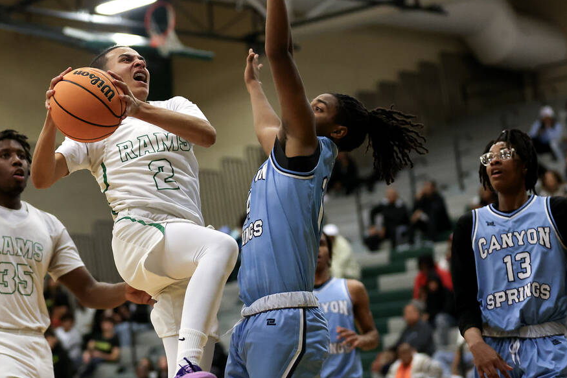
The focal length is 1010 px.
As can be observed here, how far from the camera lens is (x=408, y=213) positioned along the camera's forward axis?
17.3m

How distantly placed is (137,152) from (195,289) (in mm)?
789

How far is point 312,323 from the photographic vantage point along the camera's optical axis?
446 cm

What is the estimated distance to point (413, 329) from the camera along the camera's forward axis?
508 inches

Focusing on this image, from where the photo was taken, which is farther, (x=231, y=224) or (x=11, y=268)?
(x=231, y=224)

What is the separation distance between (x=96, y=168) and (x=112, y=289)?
1026mm

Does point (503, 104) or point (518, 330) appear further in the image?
point (503, 104)

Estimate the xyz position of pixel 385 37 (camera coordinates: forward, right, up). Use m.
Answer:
(23.78, 2.39, 3.54)

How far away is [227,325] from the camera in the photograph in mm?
16293

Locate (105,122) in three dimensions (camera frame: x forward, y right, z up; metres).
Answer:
(4.40, -0.78, 0.29)

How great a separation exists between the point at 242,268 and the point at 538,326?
1.50 m

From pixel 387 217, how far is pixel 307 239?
13.0m

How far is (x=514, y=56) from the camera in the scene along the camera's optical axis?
76.8 feet

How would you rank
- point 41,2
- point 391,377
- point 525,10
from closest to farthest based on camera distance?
1. point 391,377
2. point 41,2
3. point 525,10

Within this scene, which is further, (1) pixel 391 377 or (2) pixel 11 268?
(1) pixel 391 377

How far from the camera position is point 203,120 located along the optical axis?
478cm

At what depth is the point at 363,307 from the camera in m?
7.33

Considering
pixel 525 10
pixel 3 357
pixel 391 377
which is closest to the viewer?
pixel 3 357

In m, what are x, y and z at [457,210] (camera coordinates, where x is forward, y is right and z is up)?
(18.00, 3.06, -0.38)

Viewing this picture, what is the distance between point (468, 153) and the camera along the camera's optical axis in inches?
859

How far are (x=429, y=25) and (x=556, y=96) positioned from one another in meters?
4.68

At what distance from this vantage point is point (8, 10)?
1732 centimetres

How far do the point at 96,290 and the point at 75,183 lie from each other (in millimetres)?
14449
